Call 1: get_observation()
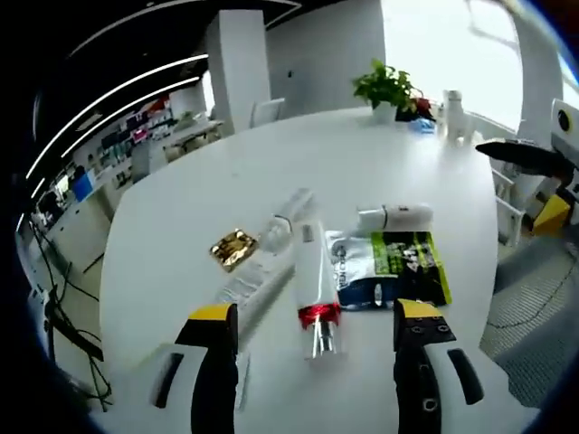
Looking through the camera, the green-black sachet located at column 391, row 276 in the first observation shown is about twenty centimetres away.
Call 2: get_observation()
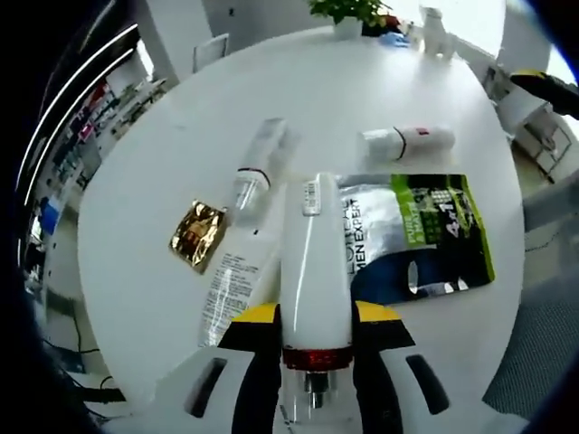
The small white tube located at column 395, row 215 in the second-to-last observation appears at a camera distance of twenty-five centimetres.
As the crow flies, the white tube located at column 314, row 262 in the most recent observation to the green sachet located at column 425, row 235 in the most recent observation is ten centimetres.
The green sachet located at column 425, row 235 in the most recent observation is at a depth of fourteen centimetres.
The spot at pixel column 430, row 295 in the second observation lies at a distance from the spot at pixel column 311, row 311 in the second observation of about ten centimetres.
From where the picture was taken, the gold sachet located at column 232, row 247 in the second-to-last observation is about twenty-seven centimetres away.
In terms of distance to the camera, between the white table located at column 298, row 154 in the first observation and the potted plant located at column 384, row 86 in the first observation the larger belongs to the potted plant.
